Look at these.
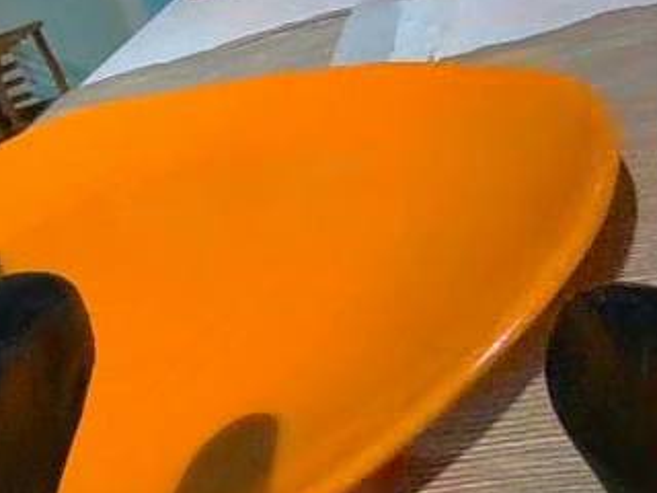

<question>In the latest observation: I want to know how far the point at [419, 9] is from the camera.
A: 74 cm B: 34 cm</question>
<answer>B: 34 cm</answer>
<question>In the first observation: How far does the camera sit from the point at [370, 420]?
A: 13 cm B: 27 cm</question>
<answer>A: 13 cm</answer>
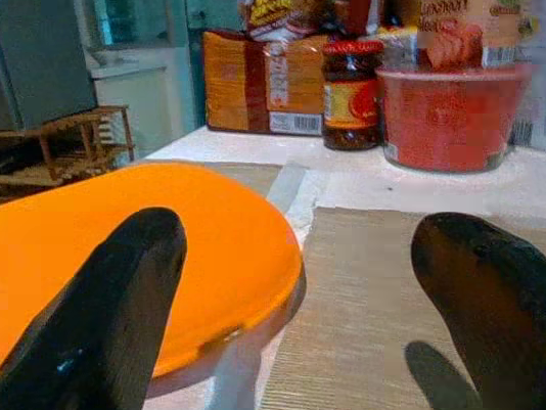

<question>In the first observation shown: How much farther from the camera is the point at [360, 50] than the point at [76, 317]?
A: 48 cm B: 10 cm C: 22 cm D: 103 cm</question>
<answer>C: 22 cm</answer>
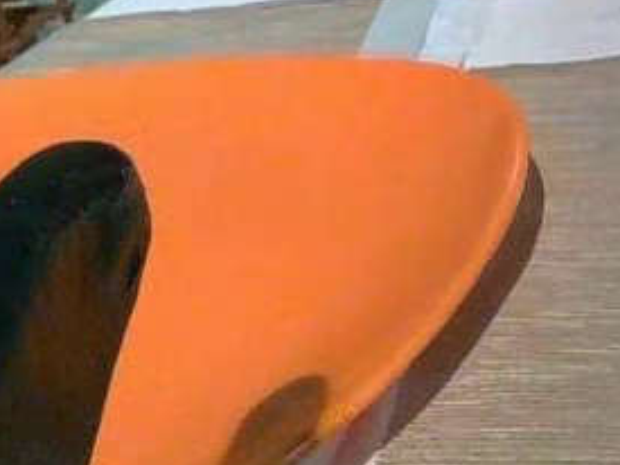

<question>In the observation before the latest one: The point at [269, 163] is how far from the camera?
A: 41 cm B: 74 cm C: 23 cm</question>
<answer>A: 41 cm</answer>
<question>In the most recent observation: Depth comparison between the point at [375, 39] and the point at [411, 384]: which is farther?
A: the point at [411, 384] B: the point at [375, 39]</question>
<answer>B: the point at [375, 39]</answer>
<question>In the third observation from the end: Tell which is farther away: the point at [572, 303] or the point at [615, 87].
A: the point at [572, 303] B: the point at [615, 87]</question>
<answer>B: the point at [615, 87]</answer>
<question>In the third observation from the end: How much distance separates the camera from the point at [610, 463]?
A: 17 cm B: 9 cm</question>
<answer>B: 9 cm</answer>
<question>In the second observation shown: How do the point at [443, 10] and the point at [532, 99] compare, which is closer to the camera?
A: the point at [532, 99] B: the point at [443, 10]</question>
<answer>B: the point at [443, 10]</answer>
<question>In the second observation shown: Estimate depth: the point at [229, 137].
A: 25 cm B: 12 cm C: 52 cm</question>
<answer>C: 52 cm</answer>
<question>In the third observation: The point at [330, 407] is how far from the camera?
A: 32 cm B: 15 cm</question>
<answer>B: 15 cm</answer>
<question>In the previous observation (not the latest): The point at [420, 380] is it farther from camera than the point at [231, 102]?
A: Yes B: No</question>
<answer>B: No</answer>
